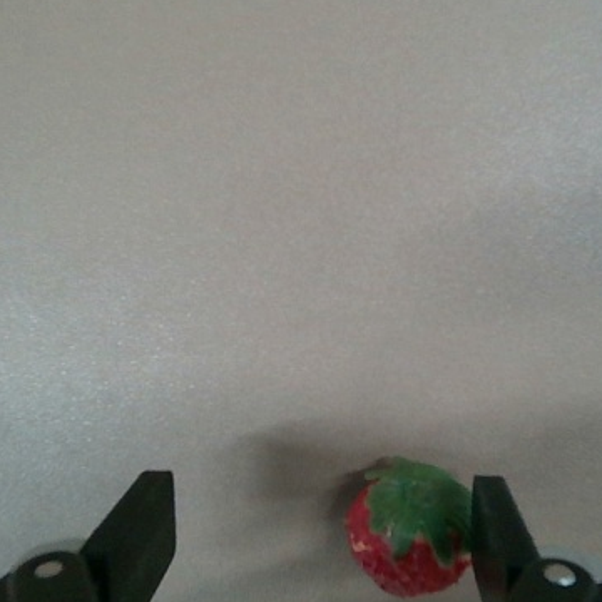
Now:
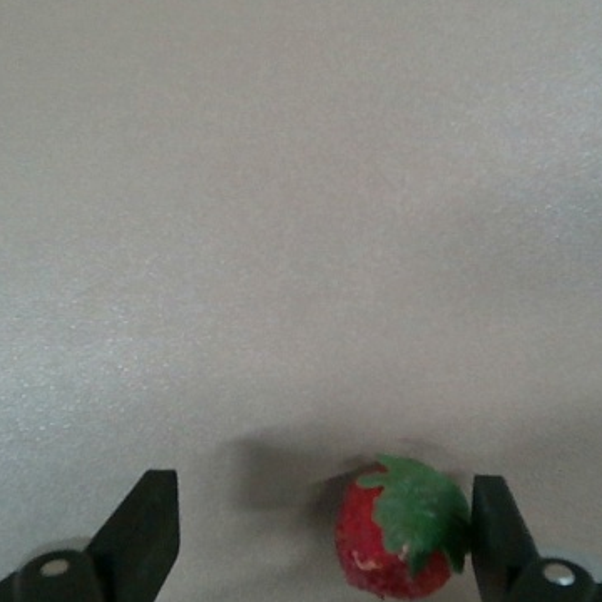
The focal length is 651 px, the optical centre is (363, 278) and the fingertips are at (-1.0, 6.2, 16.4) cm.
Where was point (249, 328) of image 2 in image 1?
[256, 331]
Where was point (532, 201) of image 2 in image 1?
[534, 209]
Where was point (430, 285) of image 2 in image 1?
[436, 290]
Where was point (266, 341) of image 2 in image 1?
[273, 344]
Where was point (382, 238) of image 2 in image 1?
[387, 245]
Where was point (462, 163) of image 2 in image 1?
[466, 170]
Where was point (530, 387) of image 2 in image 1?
[536, 389]
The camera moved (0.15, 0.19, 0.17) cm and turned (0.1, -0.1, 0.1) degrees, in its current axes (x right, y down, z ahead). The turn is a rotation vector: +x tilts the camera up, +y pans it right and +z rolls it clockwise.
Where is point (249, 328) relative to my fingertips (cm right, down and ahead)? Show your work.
Same point in image 1: (256, 331)
Lens distortion: small
With the camera's turn undone = (256, 331) rotated by (-0.1, 0.1, -0.1) degrees = (257, 332)
Shift in x = 257 − 249 = 8 px, too small to triangulate
Estimated depth ≈ 17.3 cm
Right of the camera = (x − centre x) × depth ÷ focal length = (249 − 363) × 17.3 ÷ 651 = -3.0 cm
Down from the camera = (y − centre y) × depth ÷ focal length = (328 − 278) × 17.3 ÷ 651 = 1.3 cm
Offset = (right, down, depth) − fingertips = (-3.0, 1.3, 17.3) − (-1.0, 6.2, 16.4) = (-2.0, -4.9, 0.9) cm
Is that point where the fingertips would close? no
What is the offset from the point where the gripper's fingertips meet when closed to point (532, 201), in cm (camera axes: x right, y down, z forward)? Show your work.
Same point in image 1: (534, 209)
Lens distortion: small
With the camera's turn undone = (534, 209) rotated by (-0.1, 0.1, -0.1) degrees = (535, 210)
Shift in y = 210 − 201 = 9 px, too small to triangulate
Estimated depth ≈ 17.0 cm
Right of the camera = (x − centre x) × depth ÷ focal length = (532 − 363) × 17.0 ÷ 651 = 4.4 cm
Down from the camera = (y − centre y) × depth ÷ focal length = (201 − 278) × 17.0 ÷ 651 = -2.0 cm
Offset = (right, down, depth) − fingertips = (4.4, -2.0, 17.0) − (-1.0, 6.2, 16.4) = (5.4, -8.2, 0.6) cm
Is that point where the fingertips would close? no
